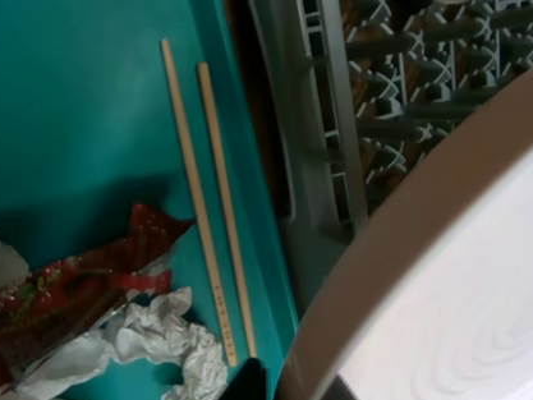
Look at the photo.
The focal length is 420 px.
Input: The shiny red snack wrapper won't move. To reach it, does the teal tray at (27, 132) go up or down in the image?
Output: Down.
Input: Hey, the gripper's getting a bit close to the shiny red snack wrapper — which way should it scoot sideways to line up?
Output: Left.
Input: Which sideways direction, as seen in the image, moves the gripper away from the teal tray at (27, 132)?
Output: Right.
